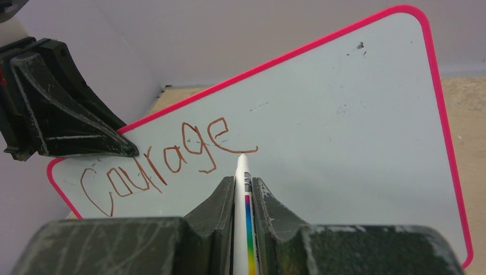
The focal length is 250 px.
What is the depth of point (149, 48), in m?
0.805
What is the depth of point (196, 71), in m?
0.811
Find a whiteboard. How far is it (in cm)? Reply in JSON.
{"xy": [331, 114], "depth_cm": 23.1}
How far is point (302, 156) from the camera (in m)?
0.246
